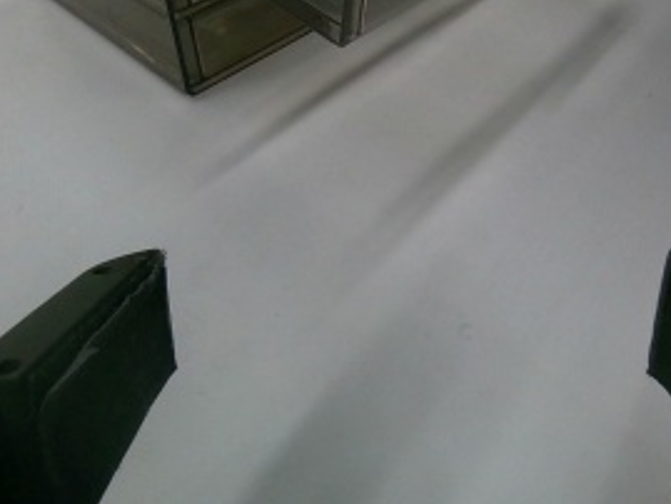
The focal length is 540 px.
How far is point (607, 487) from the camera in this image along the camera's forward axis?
145 mm

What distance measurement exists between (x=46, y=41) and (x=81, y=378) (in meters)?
0.24

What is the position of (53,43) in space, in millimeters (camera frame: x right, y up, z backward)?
(-128, 95, -248)

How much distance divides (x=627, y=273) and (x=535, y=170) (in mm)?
53

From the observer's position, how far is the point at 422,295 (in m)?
0.18

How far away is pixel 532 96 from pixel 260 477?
7.62 inches

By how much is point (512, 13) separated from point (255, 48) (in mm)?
138

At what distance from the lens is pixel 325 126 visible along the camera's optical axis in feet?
0.73

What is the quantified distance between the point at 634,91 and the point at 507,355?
0.518 ft

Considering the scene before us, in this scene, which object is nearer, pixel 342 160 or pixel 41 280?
pixel 41 280

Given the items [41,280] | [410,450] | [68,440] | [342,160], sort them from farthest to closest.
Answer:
[342,160] → [41,280] → [410,450] → [68,440]

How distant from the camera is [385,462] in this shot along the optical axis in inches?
5.81

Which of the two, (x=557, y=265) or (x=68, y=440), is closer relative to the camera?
(x=68, y=440)

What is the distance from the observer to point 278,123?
0.22 metres

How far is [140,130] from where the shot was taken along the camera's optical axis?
21.8 cm

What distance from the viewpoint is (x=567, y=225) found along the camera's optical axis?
0.20m

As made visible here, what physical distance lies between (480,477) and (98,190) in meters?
0.16

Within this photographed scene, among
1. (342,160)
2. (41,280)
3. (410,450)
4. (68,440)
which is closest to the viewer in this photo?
(68,440)

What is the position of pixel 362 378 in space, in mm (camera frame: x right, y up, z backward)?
(8, -37, -161)

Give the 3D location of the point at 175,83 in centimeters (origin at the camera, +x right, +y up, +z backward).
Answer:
(-6.7, 7.1, -22.9)

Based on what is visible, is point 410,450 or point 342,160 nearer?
point 410,450

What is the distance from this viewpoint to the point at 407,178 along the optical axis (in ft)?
0.68

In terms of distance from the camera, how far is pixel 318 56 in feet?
0.82
